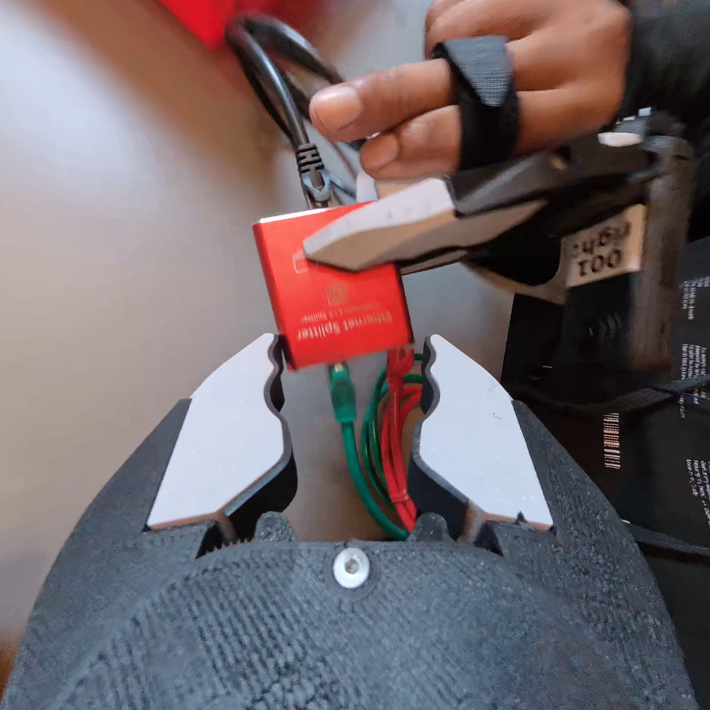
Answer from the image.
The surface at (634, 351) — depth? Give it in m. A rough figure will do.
0.14 m
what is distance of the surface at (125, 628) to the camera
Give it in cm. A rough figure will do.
4 cm
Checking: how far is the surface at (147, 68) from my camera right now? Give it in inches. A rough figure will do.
7 in
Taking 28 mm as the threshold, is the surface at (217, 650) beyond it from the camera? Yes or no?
Yes
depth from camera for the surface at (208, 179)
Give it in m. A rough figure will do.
0.20 m
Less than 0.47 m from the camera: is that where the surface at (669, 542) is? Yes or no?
Yes
